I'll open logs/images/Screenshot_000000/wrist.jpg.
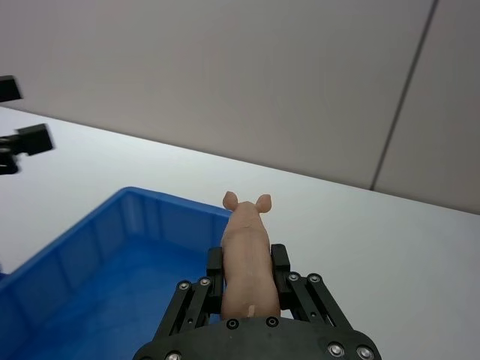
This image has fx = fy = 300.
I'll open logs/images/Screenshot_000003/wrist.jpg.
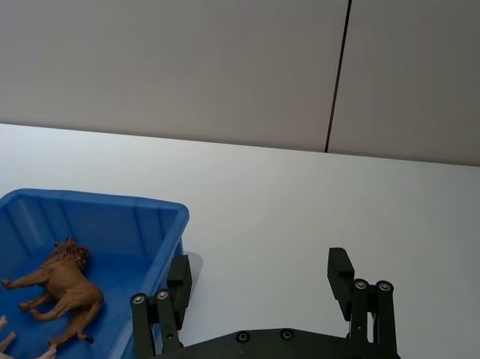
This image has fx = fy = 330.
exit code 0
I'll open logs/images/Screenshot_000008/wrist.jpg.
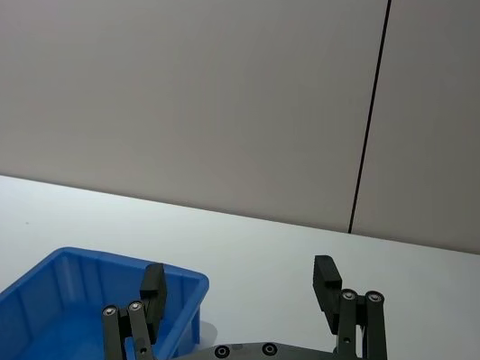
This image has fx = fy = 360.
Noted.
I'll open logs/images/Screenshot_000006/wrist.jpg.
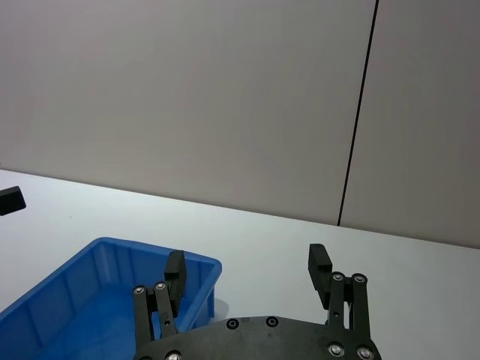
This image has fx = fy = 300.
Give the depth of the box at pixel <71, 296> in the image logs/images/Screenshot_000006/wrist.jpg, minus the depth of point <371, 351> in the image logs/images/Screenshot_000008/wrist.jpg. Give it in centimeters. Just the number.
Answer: 22.4
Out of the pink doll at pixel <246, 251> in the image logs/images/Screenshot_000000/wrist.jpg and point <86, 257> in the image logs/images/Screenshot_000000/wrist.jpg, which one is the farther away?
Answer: point <86, 257> in the image logs/images/Screenshot_000000/wrist.jpg
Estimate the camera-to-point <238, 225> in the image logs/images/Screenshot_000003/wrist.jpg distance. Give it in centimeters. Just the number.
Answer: 38.7
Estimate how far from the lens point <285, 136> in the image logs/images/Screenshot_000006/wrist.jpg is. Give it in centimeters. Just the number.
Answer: 53.0
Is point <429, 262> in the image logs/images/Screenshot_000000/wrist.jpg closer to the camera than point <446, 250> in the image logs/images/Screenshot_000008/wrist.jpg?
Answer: yes
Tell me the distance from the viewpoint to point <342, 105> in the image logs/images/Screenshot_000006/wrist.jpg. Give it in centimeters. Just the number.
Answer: 48.1
